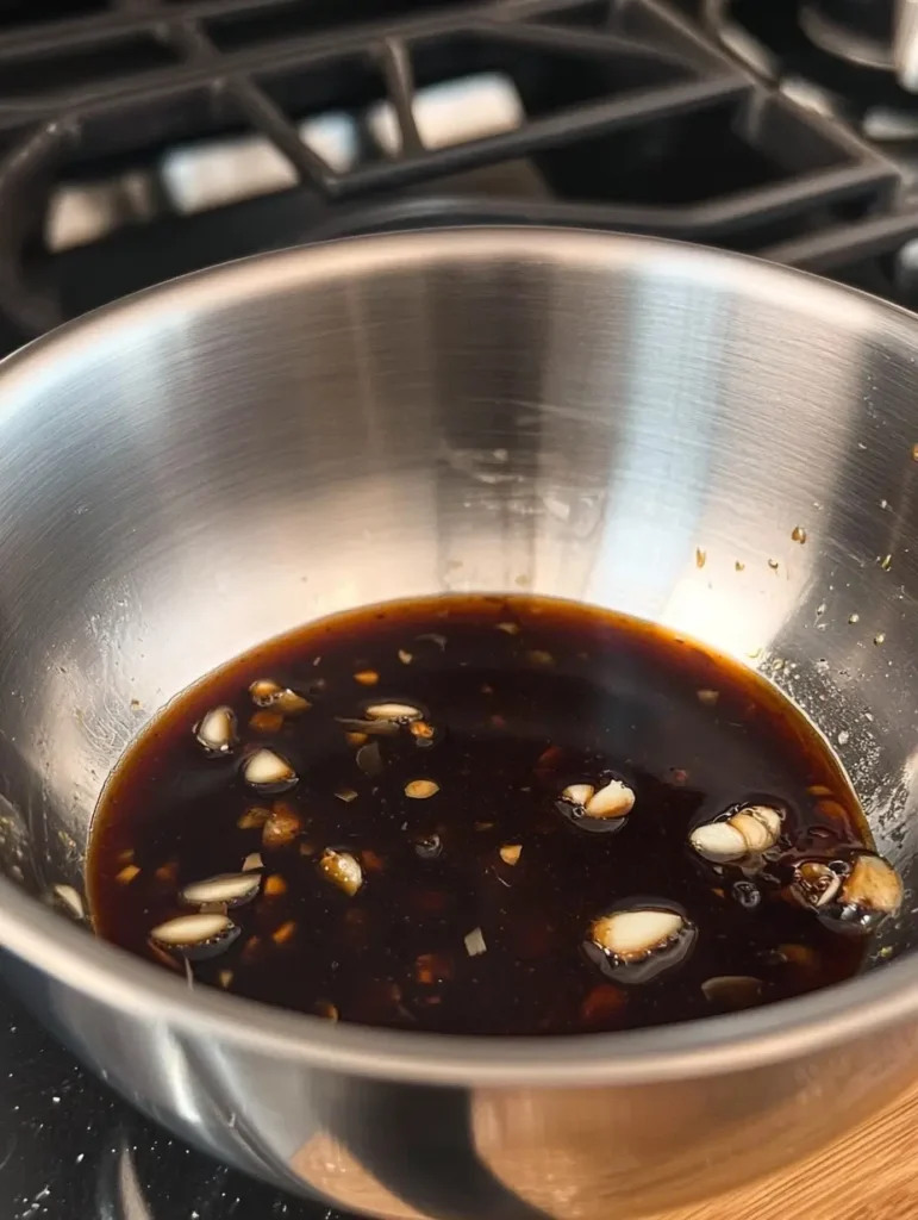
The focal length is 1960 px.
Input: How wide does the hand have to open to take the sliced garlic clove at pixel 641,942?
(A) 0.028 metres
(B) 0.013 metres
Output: B
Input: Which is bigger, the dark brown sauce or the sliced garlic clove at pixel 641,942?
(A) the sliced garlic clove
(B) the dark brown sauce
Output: B
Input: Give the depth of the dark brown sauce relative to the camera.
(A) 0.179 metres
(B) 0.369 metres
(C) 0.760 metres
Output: B
